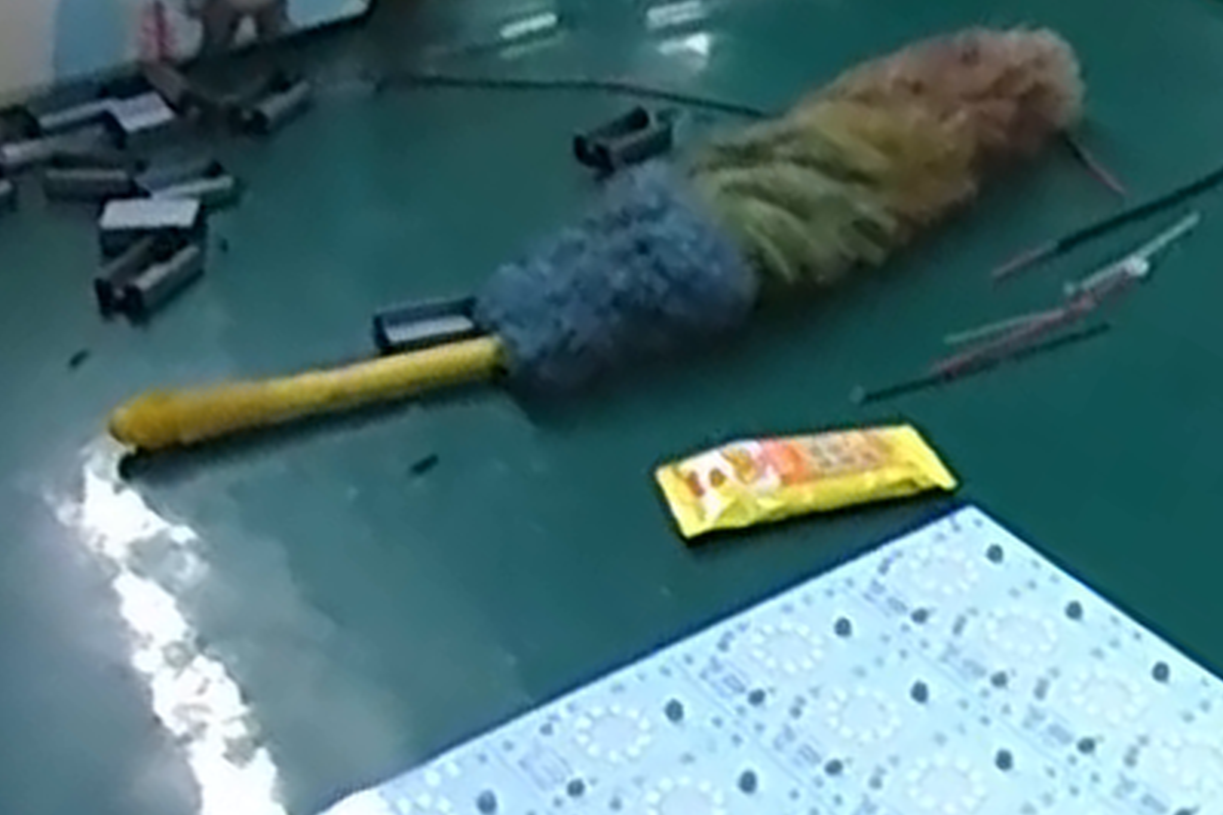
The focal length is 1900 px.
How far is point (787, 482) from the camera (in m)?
0.786
